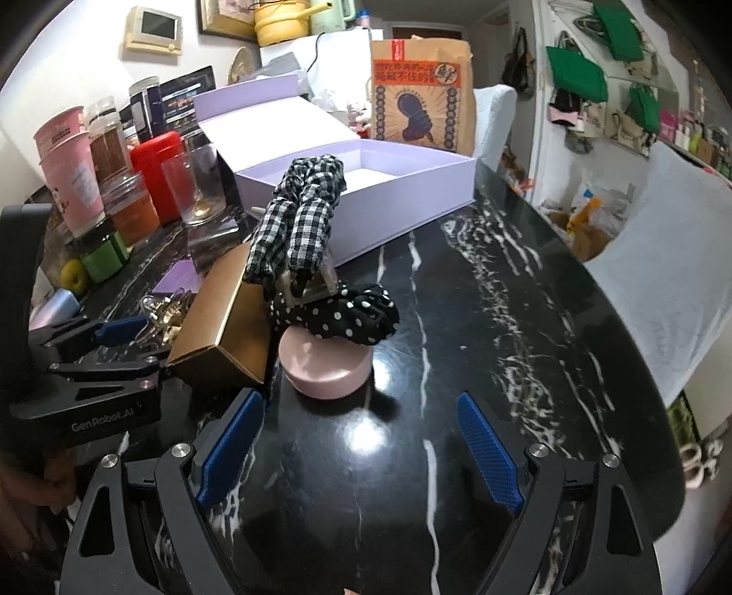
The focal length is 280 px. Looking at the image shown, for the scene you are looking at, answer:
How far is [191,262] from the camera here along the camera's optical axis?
234mm

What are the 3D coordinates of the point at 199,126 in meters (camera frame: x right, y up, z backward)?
(-0.286, 0.331, -0.360)

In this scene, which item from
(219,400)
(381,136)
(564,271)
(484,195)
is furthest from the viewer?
(381,136)

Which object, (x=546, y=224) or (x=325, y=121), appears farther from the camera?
(x=325, y=121)

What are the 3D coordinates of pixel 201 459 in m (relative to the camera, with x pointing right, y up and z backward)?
(-0.045, -0.042, -0.064)

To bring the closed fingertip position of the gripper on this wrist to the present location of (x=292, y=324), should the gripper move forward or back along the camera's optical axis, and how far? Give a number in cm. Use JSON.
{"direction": "forward", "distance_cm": 2.2}

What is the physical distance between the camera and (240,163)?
32.8 centimetres

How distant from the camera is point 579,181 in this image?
140.9 centimetres

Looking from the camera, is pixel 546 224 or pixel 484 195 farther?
pixel 484 195

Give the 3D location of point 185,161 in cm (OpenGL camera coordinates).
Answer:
(-22.7, 19.6, -27.6)

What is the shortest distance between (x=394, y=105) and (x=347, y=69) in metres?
0.80

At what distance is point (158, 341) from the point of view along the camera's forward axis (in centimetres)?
15.2

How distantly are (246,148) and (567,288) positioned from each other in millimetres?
438

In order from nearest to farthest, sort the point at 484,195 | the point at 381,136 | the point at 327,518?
the point at 327,518 < the point at 484,195 < the point at 381,136

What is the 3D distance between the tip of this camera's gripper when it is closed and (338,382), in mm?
12

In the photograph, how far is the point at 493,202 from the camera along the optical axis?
1.061 feet

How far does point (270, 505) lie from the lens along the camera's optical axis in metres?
0.10

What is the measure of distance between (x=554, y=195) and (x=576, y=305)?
83.54 inches

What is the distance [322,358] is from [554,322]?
0.16m

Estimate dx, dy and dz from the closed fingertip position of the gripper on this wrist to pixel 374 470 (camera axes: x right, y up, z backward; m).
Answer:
(0.005, -0.035, 0.015)

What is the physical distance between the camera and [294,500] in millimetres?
104

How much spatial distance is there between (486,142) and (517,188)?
1.43 metres

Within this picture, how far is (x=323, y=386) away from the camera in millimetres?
129

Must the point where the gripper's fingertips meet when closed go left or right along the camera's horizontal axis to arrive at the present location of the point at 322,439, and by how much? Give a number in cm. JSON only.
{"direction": "left", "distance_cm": 1.9}

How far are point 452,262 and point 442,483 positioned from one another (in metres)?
0.17

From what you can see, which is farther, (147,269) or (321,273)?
(147,269)

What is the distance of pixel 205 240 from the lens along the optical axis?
0.623ft
